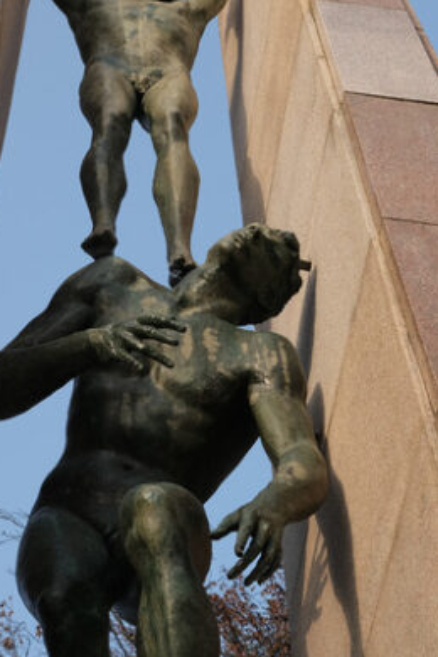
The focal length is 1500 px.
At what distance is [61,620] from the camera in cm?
604

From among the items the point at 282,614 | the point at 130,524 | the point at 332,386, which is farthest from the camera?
the point at 282,614

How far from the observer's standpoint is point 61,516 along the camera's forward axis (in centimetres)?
638

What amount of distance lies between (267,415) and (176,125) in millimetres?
3416

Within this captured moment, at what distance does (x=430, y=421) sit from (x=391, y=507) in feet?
1.71

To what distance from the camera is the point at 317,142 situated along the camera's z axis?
28.9 ft

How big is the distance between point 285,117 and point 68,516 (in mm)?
4297

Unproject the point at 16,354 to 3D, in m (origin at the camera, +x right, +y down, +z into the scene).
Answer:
(-0.94, 0.12, 6.92)

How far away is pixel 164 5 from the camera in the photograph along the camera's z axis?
11.0m

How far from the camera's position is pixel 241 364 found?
22.8ft

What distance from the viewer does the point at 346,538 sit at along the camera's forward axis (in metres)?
7.28

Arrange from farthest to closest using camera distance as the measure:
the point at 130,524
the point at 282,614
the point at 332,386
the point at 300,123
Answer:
the point at 282,614 → the point at 300,123 → the point at 332,386 → the point at 130,524

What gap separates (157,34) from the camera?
10.6 metres

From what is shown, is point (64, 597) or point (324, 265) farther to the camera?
point (324, 265)

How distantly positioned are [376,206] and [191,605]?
2560 millimetres

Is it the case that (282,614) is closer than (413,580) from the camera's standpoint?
No

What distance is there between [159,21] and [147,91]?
0.95m

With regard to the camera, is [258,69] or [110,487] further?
[258,69]

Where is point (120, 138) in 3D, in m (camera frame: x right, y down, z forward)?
(-0.63, -1.21, 9.56)

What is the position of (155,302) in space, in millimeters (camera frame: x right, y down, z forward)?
(-309, -128, 7330)

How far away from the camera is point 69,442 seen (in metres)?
6.90

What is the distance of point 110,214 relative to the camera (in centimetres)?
883

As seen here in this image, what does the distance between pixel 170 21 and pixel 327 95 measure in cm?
258
